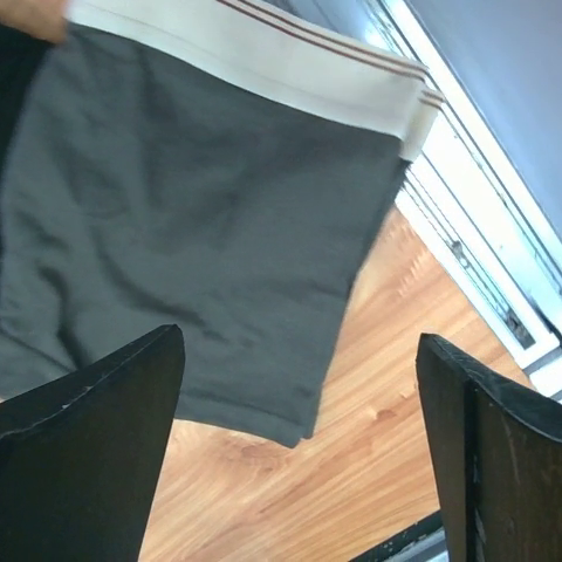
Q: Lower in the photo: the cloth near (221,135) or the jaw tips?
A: the jaw tips
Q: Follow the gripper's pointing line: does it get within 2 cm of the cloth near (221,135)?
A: no
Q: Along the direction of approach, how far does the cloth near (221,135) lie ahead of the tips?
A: 0.105 m
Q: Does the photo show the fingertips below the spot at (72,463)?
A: no
